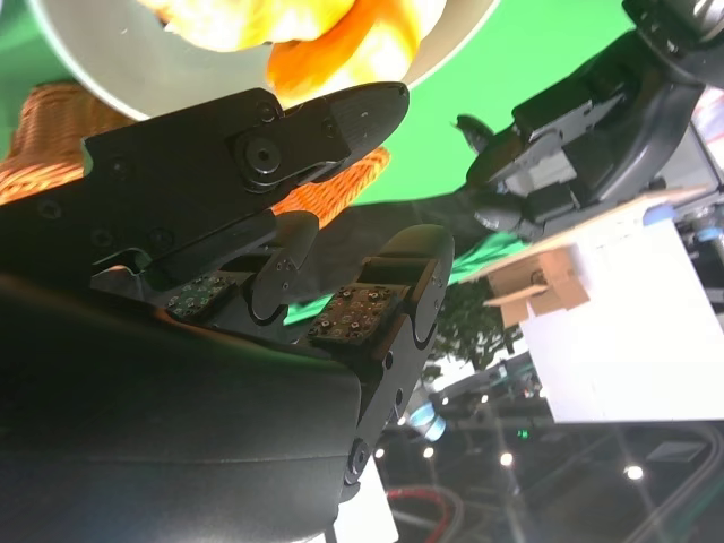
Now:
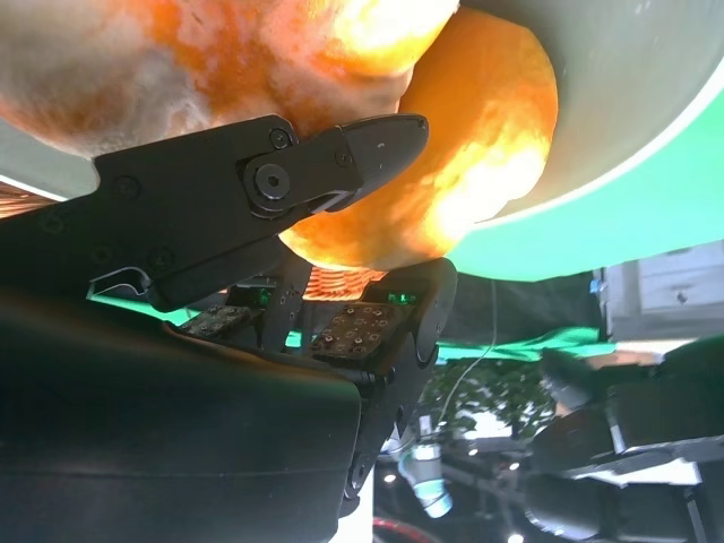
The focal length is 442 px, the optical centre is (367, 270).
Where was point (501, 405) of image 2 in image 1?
[456, 345]
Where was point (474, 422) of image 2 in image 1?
[438, 368]
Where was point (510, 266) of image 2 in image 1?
[430, 181]
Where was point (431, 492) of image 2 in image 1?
[425, 417]
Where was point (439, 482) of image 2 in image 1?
[429, 406]
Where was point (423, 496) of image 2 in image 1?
[419, 423]
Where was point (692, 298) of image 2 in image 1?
hidden
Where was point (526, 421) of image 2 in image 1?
[482, 351]
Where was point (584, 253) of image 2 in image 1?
hidden
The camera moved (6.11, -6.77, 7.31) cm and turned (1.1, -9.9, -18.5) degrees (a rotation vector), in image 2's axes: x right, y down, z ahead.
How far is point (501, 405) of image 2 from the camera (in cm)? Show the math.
Match in image 1: (456, 345)
Lens distortion: small
Corrected for the turn = (456, 345) rotated by (-1.1, 9.9, 18.5) degrees = (506, 396)
Disparity in y = 396 - 405 = -9 px, too small to triangulate
Estimated depth ≈ 404.1 cm
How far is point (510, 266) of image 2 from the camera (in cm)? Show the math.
Match in image 1: (430, 181)
Lens distortion: small
Corrected for the turn = (430, 181) rotated by (-1.1, 9.9, 18.5) degrees = (534, 224)
Disparity in y = 224 - 266 = -42 px
Pixels from centre = 224 - 270 = -46 px
Depth = (focal length × move down - pixels from centre × move ahead) / disparity = (442 × (-6.77) - (-46) × 7.31) / (-42) = (-2992.34 - (-336.26)) / (-42) = -2656.08 / (-42) = 63.2 cm
